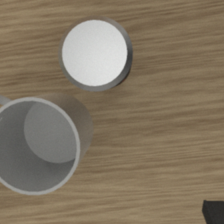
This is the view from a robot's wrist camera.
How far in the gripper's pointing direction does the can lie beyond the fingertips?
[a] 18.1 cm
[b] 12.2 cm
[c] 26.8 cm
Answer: b
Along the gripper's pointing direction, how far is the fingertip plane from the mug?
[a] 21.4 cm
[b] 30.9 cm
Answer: a
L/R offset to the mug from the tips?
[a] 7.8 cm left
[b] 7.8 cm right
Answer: a
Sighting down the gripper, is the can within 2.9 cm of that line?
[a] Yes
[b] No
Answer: a
